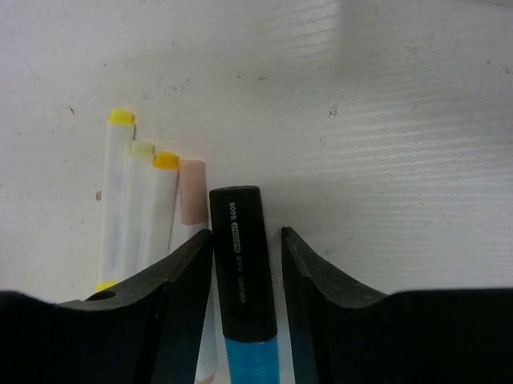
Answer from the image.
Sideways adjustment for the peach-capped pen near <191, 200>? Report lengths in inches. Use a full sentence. To be in line with the peach-capped pen near <191, 200>, the fingertips should slide 1.1 in left.
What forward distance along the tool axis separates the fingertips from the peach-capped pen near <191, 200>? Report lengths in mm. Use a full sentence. Ignoring sideways offset, the peach-capped pen near <191, 200> is ahead of the fingertips along the gripper's axis by 16 mm.
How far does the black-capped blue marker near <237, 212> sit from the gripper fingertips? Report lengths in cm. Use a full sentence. The gap between the jaw tips and the black-capped blue marker near <237, 212> is about 1.7 cm.
